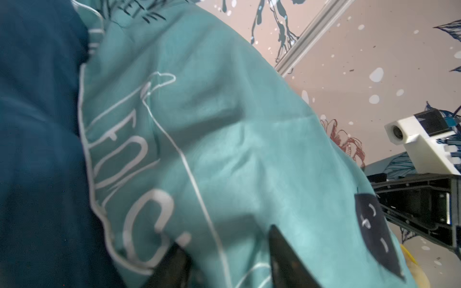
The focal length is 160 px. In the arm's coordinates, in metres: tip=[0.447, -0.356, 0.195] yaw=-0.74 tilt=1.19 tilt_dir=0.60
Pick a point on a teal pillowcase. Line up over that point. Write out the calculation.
Teal pillowcase: at (249, 149)
Going straight down, the gripper lands at: (229, 232)
Offset right in the image ≈ 0.001 m
Offset up in the image ≈ 0.042 m
Image right, in the arm's axes = (cos(yaw), sin(yaw)) = (cos(-0.74), sin(-0.74)) = (0.738, -0.674)
Image up, in the arm's axes = (-sin(yaw), cos(yaw)) = (0.674, 0.738)
Move = offset right × image right + offset up × image up = 0.001 × (0.738, -0.674) + 0.042 × (0.674, 0.738) = (0.029, 0.030) m
Goal = tip + move = (0.447, -0.356) + (0.029, 0.030) = (0.476, -0.326) m
Length of the move = √(0.029² + 0.030²) = 0.042 m
Already lined up (within 0.02 m)? 0.042 ≥ 0.02, so no
